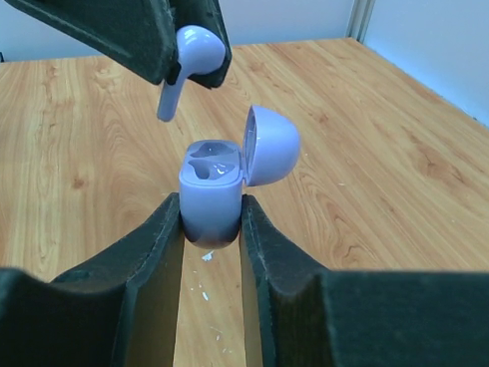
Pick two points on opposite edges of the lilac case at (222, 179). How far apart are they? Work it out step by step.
Physical size ≈ 4.8 cm
Opposite edges: (184, 226), (277, 113)
Size in the image = √((277 - 184)² + (226 - 113)²) = 146 px
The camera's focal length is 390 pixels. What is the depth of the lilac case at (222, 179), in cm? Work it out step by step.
Depth = focal length · physical size / size in the image = 390 · 4.8 / 146 = 12.8 cm
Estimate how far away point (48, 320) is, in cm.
4.3
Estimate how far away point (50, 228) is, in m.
0.379
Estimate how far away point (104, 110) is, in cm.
55.6
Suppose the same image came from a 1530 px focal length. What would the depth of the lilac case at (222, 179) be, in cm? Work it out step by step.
Depth = focal length · physical size / size in the image = 1530 · 4.8 / 146 = 50.3 cm
